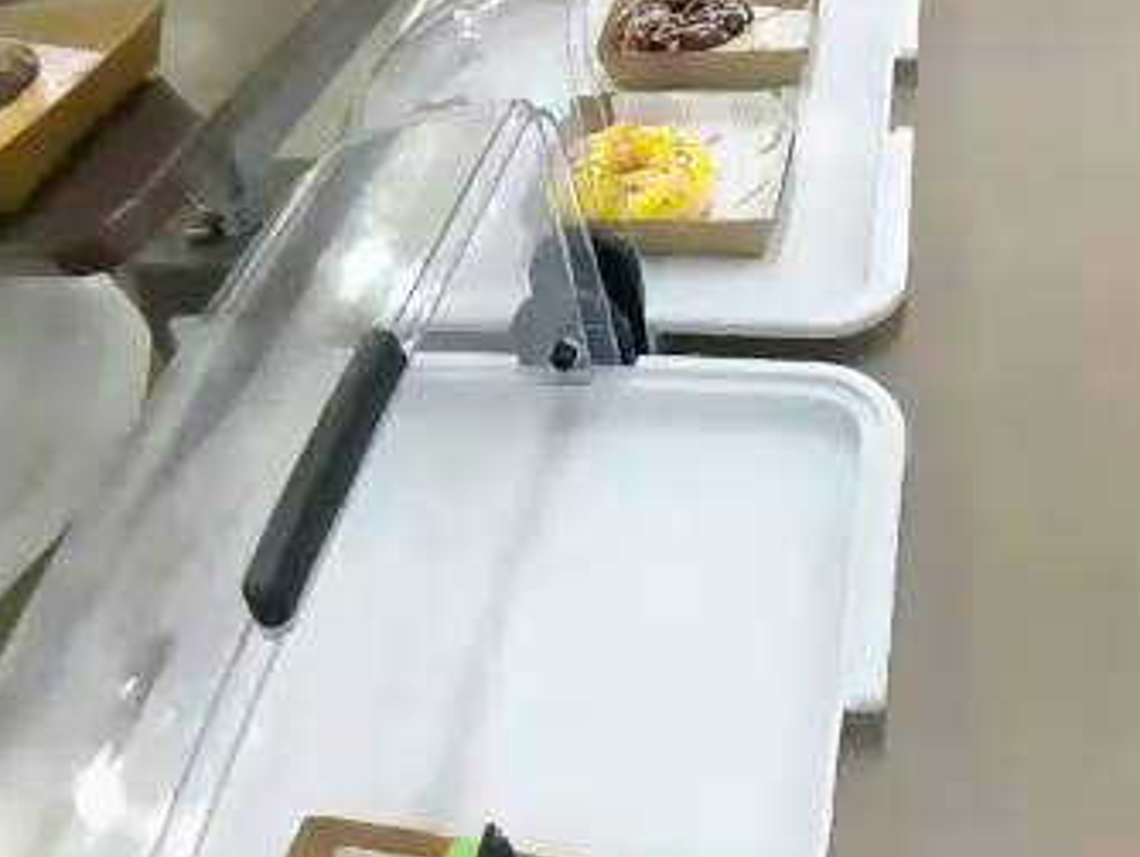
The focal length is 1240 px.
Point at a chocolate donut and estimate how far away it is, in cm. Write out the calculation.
Pixel: (674, 18)
Endpoints: (624, 23), (753, 9)
Size in pixels = sqrt((753 - 624)^2 + (23 - 9)^2) = 130 px
Physical size: about 8.6 cm
Distance from the camera = focal length * physical size / size in pixels = 1240 * 8.6 / 130 = 82.0 cm
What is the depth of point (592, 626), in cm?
50.0
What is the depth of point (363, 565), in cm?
52.9
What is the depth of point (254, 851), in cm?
43.4
